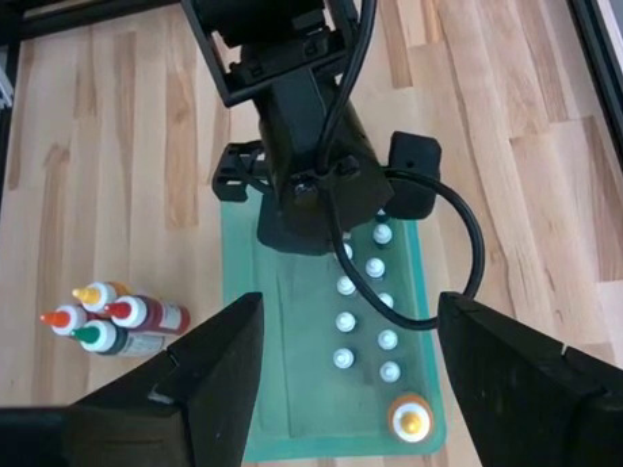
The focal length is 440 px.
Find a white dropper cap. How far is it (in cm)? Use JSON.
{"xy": [346, 322], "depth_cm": 40.4}
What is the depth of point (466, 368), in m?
0.09
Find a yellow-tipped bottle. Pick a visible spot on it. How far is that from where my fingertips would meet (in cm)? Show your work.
Where the fingertips would meet: at (360, 315), depth ≈ 10.9 cm
Yellow-tipped bottle: at (99, 293), depth ≈ 39.7 cm
Ahead = object depth - fingertip depth = 39.7 - 10.9 = 28.8 cm
Right of the fingertips ≈ -20.9 cm
Down from the fingertips ≈ 2.9 cm
Total distance = sqrt(ahead^2 + right^2 + down^2) = sqrt(28.8^2 + (-20.9)^2 + 2.9^2) = 35.7 cm
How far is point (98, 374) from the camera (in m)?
0.48
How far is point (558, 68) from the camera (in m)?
0.48
